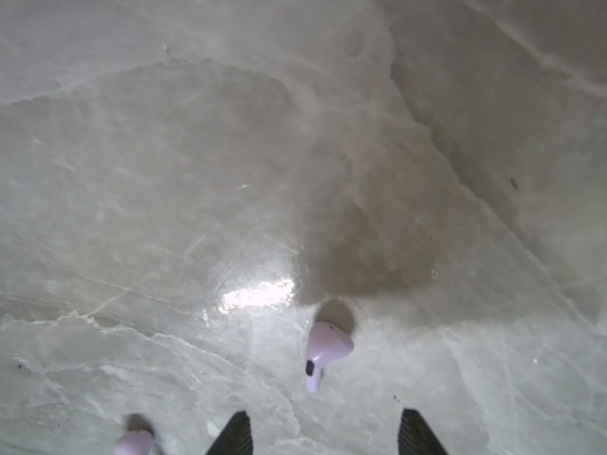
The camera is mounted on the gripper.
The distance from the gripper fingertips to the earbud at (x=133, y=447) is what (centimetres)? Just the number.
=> 10.7
